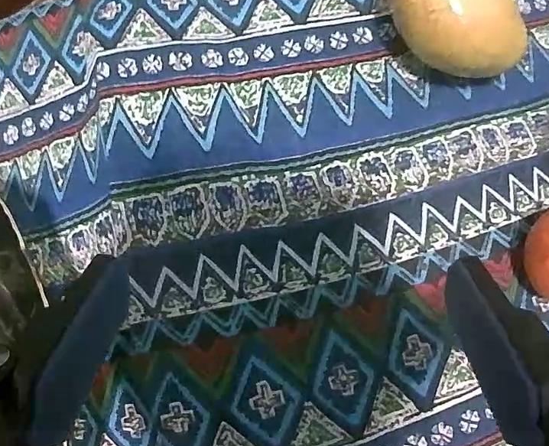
Query: Where along the depth axis is the point at (360, 207), counting from the camera, in cm? Number only.
Result: 21.7
Query: What depth does the camera see the point at (178, 431) at, in cm? Number only.
Result: 17.5
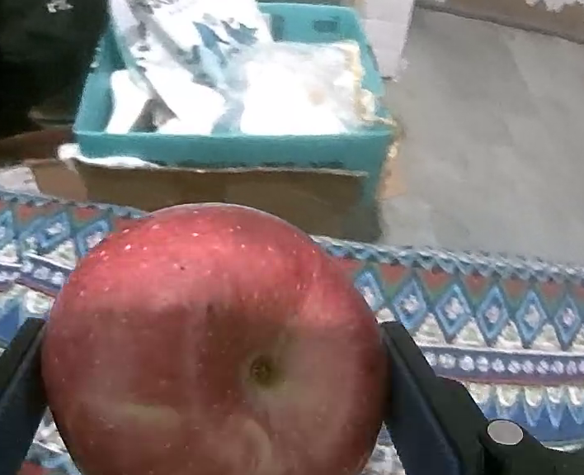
Query: Where along the depth axis is the point at (257, 32), counting from the camera, in cm? Number only.
Result: 62.9
Query: What depth does the camera see the point at (124, 474) at, in cm? Number only.
Result: 7.7
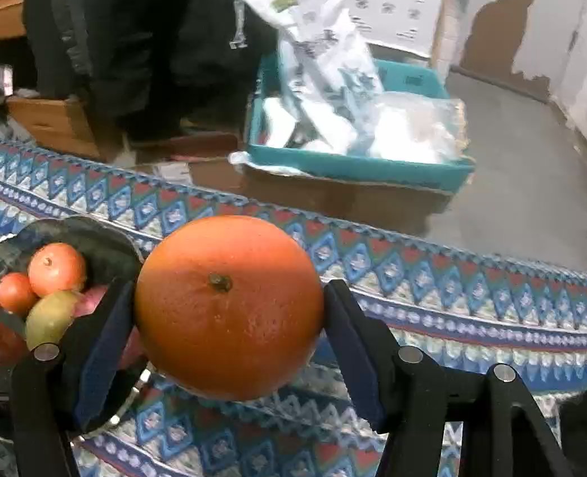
Query: Where along the depth axis is the point at (108, 148), counting from the camera, in cm? Number only.
Result: 83.3
Query: What depth does the camera see the point at (471, 58) at, in cm? Number only.
Result: 131.1
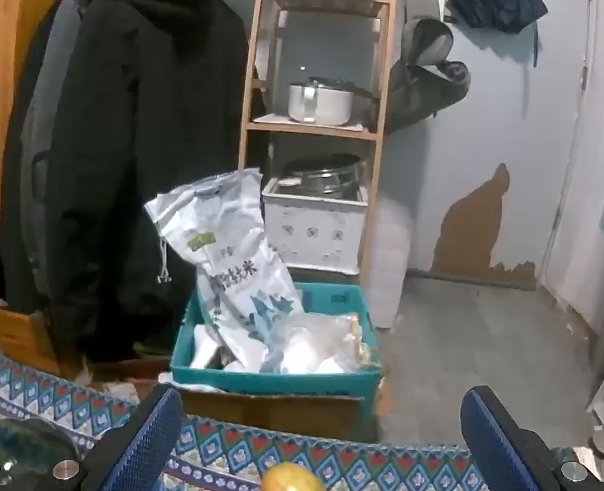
Query: Where along the depth axis is the point at (557, 46), counting from the camera, in cm? Number only.
Result: 125.3
Query: What depth does the camera see the point at (433, 457) at, in cm? Number only.
Result: 40.6
